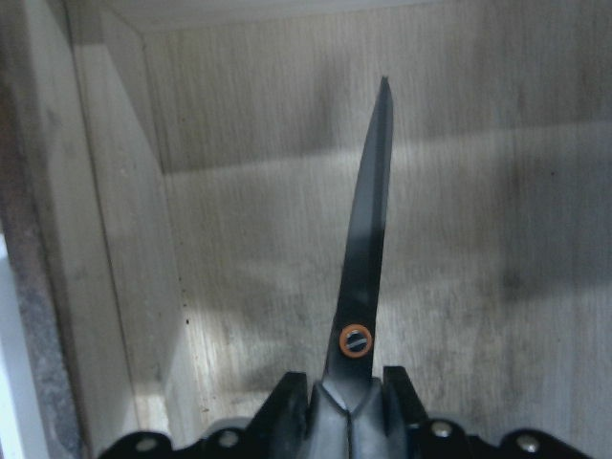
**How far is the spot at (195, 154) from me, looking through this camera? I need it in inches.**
About 6.7 in.

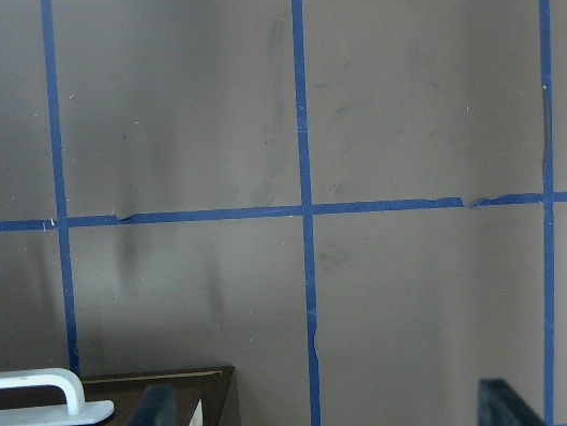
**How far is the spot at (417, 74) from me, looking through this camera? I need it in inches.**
About 19.1 in.

